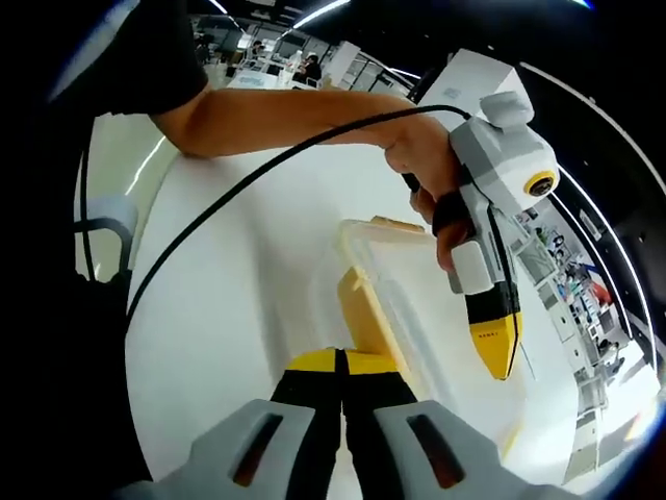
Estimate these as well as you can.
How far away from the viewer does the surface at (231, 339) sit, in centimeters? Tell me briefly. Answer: The camera is 12.8 cm from the surface at (231, 339).
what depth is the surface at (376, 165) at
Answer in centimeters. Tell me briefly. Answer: I'd estimate 51.9 cm.
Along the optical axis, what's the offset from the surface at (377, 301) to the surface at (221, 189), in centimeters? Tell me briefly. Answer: 9.8 cm farther.
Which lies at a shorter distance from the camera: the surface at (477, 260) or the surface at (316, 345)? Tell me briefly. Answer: The surface at (477, 260) is closer to the camera.
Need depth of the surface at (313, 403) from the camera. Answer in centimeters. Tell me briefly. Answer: The depth is 6.4 cm.
